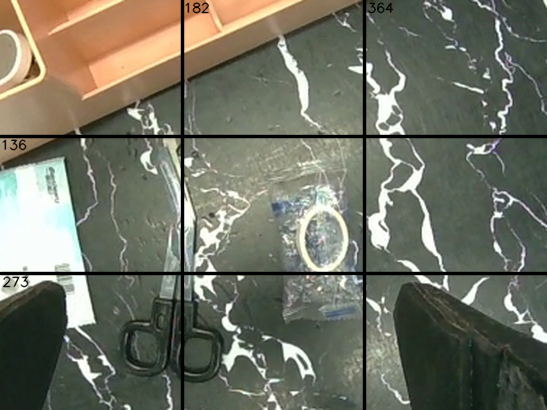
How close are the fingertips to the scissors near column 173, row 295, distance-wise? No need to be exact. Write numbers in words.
one hundred ninety-two millimetres

